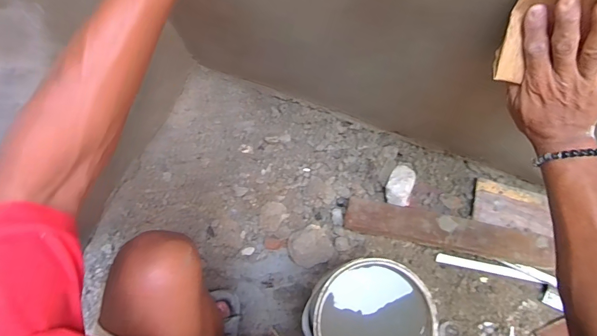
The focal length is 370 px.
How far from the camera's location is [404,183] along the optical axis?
0.718 m

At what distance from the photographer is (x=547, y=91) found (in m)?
0.387

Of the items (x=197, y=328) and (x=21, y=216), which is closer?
(x=21, y=216)

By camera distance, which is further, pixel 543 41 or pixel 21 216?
pixel 543 41

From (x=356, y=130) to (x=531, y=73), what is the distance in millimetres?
415

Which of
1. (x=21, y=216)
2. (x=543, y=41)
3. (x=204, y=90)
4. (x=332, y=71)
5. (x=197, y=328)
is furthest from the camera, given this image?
(x=204, y=90)

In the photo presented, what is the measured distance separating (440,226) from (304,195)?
268 mm

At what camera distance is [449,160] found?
0.773 meters

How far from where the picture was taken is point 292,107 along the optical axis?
0.801m

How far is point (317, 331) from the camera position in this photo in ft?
1.782

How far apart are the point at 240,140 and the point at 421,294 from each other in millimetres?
467

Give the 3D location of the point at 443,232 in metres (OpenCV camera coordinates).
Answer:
(0.266, 0.118, 0.686)

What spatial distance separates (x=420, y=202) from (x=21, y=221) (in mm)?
652

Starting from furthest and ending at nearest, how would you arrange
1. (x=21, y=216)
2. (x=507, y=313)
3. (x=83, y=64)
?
1. (x=507, y=313)
2. (x=83, y=64)
3. (x=21, y=216)

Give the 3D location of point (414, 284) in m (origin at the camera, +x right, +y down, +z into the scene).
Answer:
(0.177, 0.177, 0.571)

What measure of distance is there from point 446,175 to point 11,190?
71.9 cm

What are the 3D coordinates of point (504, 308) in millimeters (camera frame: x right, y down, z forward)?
(389, 265, 707)

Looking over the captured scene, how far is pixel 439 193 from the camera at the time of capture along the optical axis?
747 mm

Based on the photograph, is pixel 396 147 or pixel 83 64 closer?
pixel 83 64

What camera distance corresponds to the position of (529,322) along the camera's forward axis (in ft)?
2.263

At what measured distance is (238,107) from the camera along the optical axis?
0.819 meters

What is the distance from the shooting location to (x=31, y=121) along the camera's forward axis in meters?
0.291

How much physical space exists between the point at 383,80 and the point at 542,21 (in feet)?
0.836
